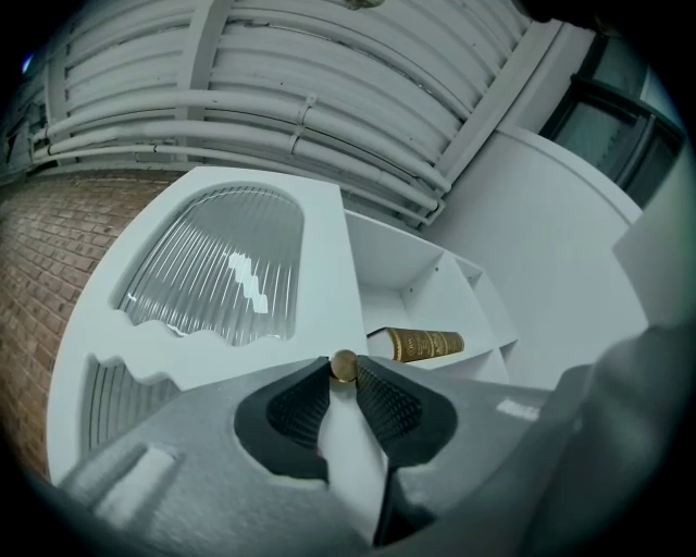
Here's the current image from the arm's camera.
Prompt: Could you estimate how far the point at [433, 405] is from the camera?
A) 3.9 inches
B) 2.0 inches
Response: B)

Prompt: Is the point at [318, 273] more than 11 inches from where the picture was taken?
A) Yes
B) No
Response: B)

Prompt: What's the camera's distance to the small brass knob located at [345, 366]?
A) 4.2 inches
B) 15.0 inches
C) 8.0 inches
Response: A)

